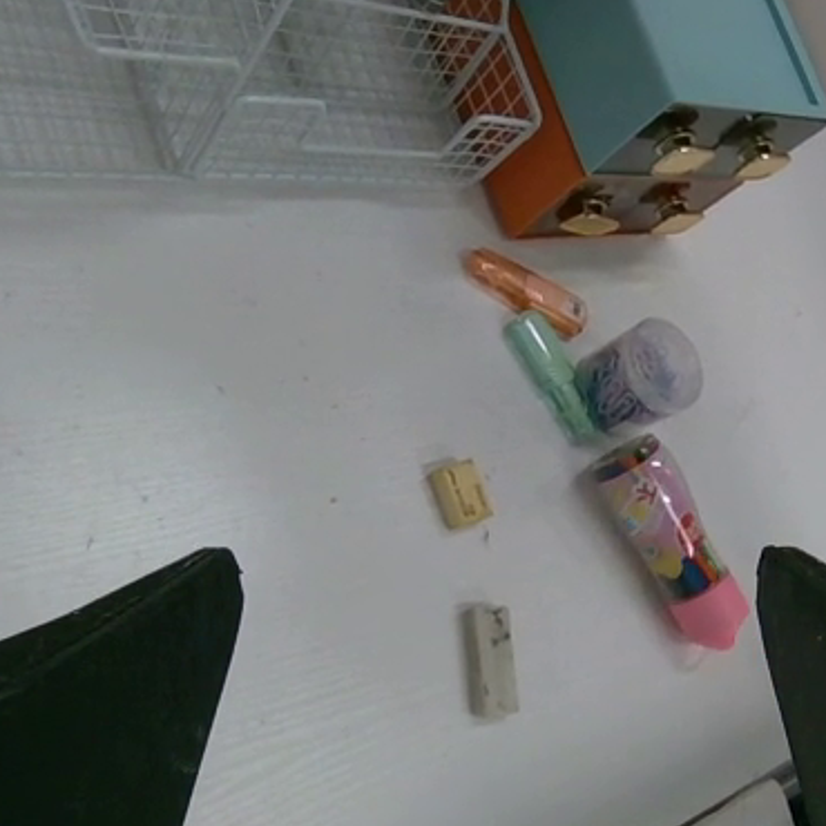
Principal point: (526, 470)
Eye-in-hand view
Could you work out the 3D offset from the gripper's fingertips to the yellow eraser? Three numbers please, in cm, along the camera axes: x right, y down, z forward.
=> (-2.9, -0.8, 30.6)
